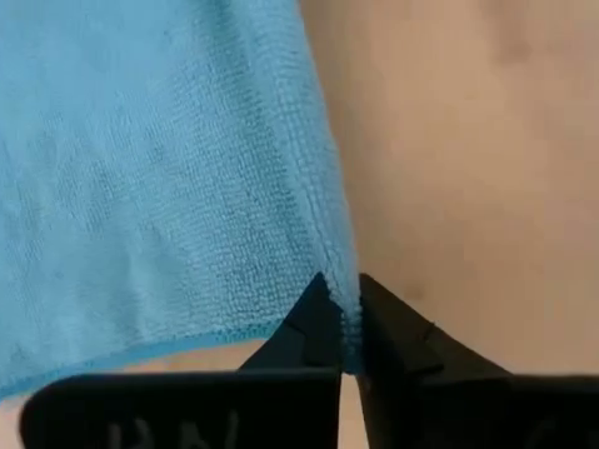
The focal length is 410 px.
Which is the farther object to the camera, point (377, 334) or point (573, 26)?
point (573, 26)

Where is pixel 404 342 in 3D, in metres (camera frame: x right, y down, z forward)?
(0.018, 0.020, 0.069)

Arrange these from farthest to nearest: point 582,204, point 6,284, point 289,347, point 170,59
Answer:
point 6,284, point 170,59, point 582,204, point 289,347

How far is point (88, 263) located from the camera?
0.150 meters

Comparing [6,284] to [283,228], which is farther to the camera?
[6,284]

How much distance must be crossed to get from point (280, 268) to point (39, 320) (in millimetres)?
103

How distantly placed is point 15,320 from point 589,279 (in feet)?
0.649

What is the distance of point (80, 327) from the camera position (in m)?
0.150

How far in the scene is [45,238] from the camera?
156 mm

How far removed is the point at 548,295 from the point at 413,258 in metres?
0.037

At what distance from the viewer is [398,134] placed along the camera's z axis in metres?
0.120

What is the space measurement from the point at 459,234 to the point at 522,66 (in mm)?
49

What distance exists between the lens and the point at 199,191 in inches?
5.31

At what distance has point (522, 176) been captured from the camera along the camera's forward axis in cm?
11.0

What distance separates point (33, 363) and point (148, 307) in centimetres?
5.8

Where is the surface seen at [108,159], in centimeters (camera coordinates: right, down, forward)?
(-6.9, -2.3, 14.7)

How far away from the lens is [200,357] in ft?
0.451

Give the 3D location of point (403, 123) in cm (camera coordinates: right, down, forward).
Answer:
(3.1, -3.0, 11.9)

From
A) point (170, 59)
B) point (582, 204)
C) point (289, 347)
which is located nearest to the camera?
point (289, 347)

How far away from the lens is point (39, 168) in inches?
6.17

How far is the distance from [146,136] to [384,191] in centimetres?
8.4

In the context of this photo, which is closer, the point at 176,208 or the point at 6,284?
the point at 176,208

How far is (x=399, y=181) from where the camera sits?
0.391ft
